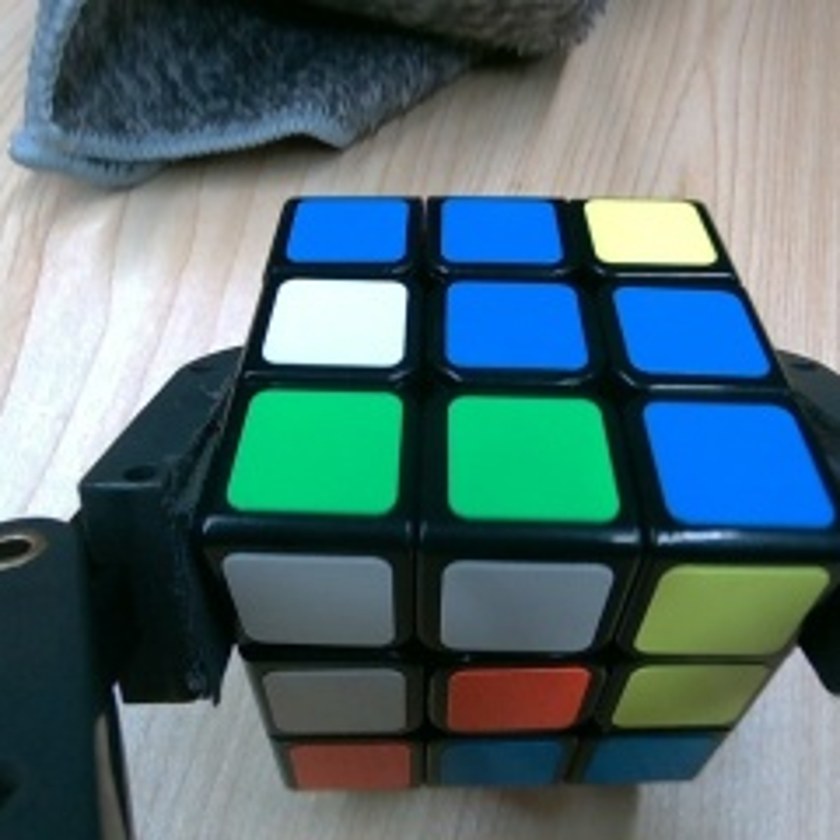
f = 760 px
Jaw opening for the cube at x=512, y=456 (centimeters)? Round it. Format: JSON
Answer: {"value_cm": 6}
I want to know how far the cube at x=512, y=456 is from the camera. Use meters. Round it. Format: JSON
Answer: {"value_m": 0.07}
